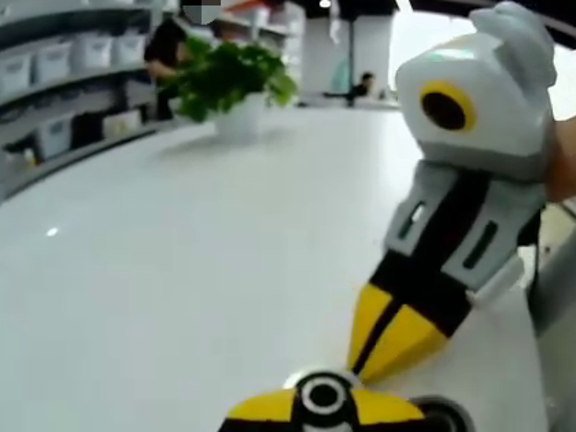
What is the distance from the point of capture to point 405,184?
418 millimetres

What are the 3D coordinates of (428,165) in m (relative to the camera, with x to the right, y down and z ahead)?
(0.082, -0.032, 0.156)

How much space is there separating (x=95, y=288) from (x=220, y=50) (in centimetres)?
65.9

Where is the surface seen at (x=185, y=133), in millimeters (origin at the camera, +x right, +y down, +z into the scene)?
(-390, -319, 1038)

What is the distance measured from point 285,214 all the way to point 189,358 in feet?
0.667

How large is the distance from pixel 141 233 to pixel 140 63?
2204 mm

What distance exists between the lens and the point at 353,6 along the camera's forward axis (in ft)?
13.534

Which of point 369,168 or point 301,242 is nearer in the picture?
point 301,242

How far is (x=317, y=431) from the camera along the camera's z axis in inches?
3.75

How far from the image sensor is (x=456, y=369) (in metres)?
0.132

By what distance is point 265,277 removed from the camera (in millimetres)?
227

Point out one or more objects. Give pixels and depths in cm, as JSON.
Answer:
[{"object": "metal wheel", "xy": [324, 402], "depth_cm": 10.6}]

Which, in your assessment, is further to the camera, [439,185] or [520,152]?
[439,185]

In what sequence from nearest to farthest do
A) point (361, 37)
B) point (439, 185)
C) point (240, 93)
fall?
point (439, 185)
point (240, 93)
point (361, 37)

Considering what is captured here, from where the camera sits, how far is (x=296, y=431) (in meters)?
0.075

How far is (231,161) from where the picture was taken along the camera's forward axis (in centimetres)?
57.2

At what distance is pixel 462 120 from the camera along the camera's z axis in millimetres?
105

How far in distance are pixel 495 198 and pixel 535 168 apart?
26 mm
